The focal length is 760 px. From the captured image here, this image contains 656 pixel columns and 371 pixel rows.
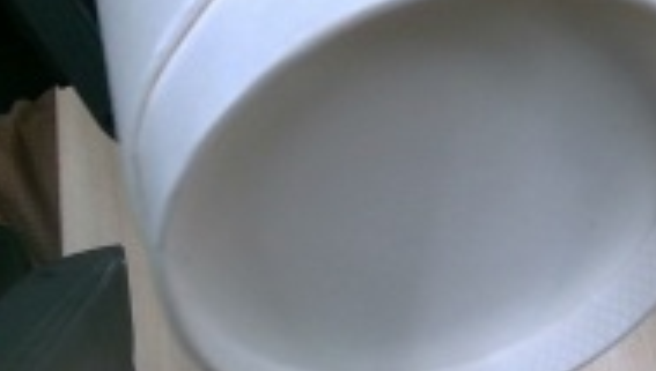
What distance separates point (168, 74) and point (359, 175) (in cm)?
2.1

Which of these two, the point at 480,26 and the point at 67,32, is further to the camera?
the point at 67,32

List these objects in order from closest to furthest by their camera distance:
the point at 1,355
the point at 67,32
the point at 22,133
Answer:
1. the point at 1,355
2. the point at 67,32
3. the point at 22,133

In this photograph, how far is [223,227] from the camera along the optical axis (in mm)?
74

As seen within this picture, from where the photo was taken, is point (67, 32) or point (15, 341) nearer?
point (15, 341)

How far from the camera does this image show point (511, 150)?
78 millimetres

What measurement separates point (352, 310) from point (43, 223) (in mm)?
252

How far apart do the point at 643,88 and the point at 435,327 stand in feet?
0.116

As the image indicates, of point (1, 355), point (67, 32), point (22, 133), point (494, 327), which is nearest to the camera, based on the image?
point (1, 355)

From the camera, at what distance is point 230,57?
66 millimetres

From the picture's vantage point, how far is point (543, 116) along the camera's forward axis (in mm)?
76

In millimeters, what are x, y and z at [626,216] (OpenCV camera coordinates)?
(33, 4, 83)

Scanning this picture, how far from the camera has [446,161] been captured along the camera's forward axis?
0.078 metres

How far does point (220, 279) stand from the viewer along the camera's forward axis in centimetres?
7.7

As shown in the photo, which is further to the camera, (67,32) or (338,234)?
(67,32)

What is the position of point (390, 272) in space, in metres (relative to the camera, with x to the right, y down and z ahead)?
(0.007, 0.010, 0.084)

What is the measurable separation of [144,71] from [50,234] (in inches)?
9.98

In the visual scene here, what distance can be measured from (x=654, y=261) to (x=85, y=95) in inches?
3.60

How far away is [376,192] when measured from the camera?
0.257ft

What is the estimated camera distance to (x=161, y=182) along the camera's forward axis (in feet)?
0.226

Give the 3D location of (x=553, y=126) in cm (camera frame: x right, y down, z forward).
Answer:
(2.3, -0.6, 7.7)

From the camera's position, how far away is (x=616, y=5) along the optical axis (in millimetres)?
67
